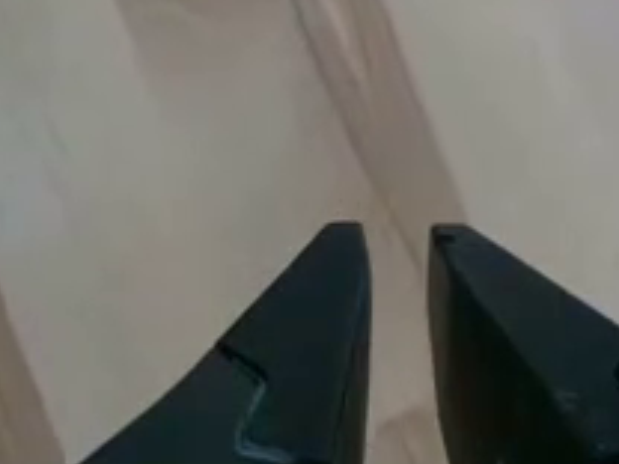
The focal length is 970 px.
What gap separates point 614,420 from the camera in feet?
0.22

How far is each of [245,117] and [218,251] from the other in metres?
0.03

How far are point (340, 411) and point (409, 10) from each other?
16.5 cm

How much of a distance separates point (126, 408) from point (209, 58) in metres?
0.08

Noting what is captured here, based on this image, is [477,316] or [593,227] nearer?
[477,316]

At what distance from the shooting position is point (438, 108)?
22.1 centimetres

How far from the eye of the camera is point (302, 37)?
0.22 meters

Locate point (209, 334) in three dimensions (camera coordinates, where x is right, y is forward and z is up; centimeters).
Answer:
(-2.1, 21.3, -2.1)

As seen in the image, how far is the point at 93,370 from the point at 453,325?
0.13 m

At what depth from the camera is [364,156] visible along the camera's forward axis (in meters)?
0.22

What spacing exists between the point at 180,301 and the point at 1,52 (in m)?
0.07

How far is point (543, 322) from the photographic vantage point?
0.08 m

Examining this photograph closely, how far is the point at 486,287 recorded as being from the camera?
9.2cm

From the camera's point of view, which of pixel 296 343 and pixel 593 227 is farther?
pixel 593 227

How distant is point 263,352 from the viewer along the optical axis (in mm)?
77

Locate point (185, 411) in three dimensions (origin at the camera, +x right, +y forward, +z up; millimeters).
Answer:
(-8, 69, -12)

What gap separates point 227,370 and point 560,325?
0.03 meters

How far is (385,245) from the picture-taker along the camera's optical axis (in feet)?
0.72

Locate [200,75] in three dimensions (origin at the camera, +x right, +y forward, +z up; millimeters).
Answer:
(-24, 213, 35)

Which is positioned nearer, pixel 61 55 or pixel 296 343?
pixel 296 343

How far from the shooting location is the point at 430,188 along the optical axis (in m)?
0.22
